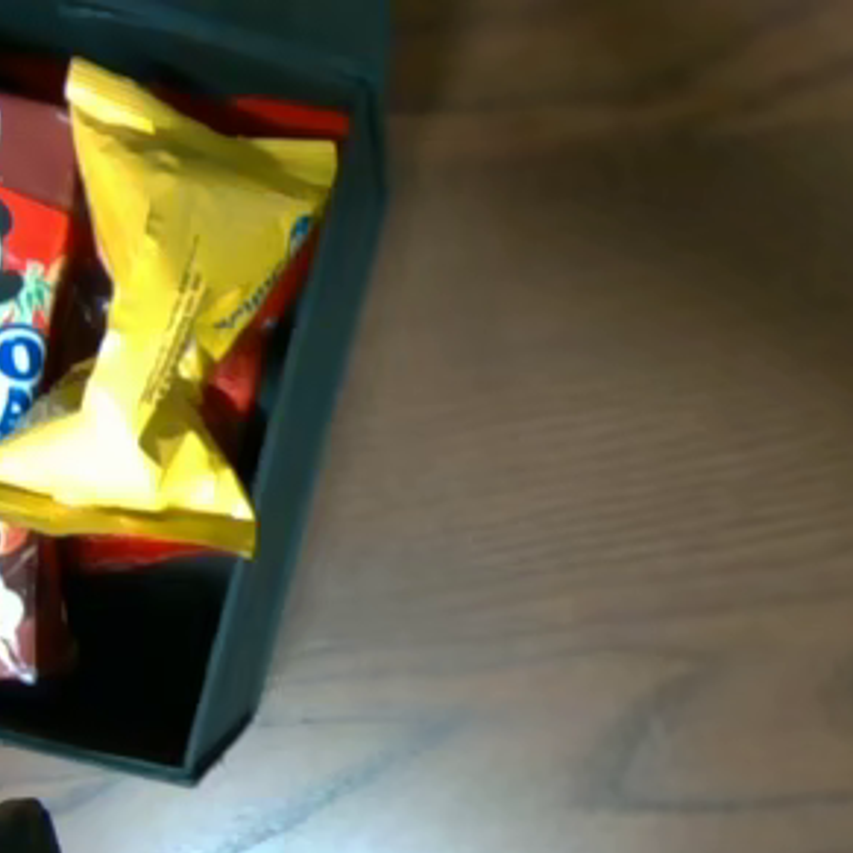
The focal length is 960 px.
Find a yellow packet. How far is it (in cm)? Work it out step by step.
Pixel: (112, 467)
Endpoints: (97, 532), (213, 132)
Size in the image = √((213 - 97)² + (532 - 132)²) = 416 px
True size ≈ 10.4 cm
Depth = focal length × true size / size in the image = 960 × 10.4 / 416 = 24.0 cm
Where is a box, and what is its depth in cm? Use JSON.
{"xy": [171, 619], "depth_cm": 30.4}
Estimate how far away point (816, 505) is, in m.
0.327
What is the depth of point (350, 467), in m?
0.313
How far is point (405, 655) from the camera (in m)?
0.314
